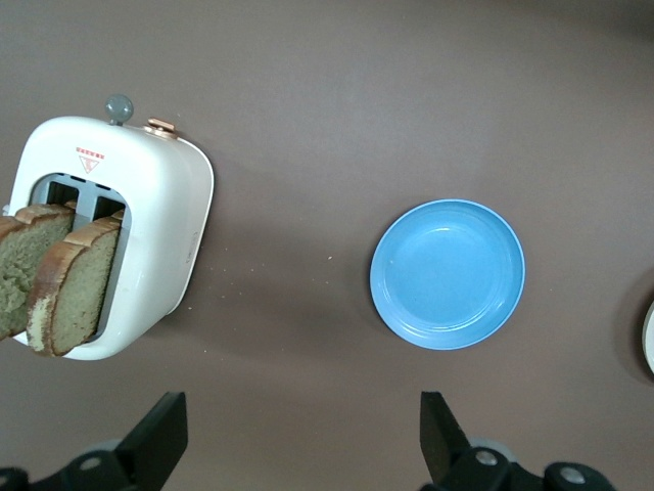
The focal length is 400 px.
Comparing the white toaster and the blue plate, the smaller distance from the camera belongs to the white toaster.
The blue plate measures 20 centimetres across.
